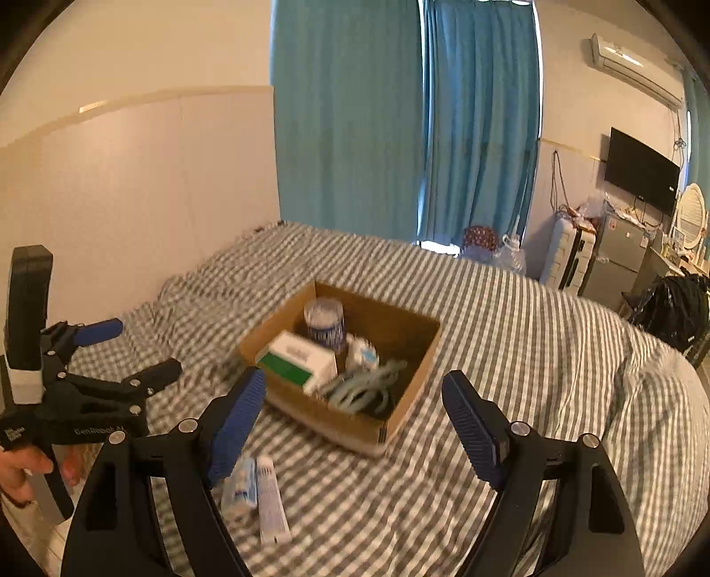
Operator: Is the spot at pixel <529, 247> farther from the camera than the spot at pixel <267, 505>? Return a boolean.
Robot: true
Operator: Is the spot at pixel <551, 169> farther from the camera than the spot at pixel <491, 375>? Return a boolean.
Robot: true
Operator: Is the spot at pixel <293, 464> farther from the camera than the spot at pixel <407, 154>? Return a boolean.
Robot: false
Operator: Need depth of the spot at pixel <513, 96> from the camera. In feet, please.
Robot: 4.6
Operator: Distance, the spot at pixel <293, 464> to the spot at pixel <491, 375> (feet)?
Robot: 1.1
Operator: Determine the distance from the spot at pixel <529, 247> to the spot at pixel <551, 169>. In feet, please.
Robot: 2.2
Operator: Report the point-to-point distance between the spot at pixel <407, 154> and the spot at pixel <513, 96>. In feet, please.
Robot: 3.4
